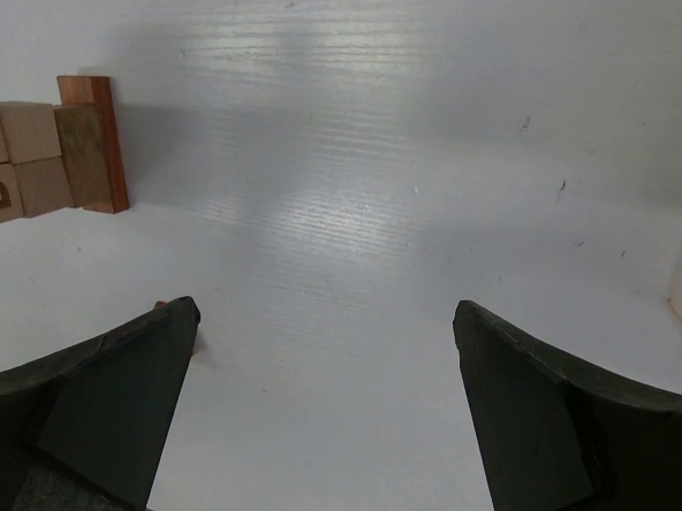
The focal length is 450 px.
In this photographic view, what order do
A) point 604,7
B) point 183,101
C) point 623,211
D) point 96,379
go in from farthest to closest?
point 183,101 → point 623,211 → point 604,7 → point 96,379

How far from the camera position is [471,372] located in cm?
13.0

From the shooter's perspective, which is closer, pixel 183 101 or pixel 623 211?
pixel 623 211

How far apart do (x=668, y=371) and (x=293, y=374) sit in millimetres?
224

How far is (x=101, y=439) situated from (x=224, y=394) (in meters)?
0.276

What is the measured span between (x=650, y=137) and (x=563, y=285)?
3.15 inches

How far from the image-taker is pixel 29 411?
0.071 metres

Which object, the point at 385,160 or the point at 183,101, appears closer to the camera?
the point at 385,160

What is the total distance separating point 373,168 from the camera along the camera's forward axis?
0.248 m

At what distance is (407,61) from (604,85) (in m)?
0.089

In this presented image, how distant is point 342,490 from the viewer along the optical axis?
34.8 centimetres

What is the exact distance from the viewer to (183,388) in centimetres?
37.0

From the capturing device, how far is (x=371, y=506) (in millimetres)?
343

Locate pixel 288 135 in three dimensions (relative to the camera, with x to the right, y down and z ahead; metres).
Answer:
(-0.030, -0.069, 0.259)

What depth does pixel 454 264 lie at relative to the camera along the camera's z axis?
252 millimetres

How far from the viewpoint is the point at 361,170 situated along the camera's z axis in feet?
0.824

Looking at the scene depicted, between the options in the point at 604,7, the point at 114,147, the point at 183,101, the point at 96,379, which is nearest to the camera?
the point at 96,379

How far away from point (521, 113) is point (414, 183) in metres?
0.062

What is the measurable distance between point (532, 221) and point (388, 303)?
94 millimetres

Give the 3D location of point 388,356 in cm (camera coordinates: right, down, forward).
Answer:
(3.0, 6.4, 28.9)

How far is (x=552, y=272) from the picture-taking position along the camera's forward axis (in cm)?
23.4

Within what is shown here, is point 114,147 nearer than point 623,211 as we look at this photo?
No

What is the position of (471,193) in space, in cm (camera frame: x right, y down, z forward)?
(6.8, -3.2, 23.4)
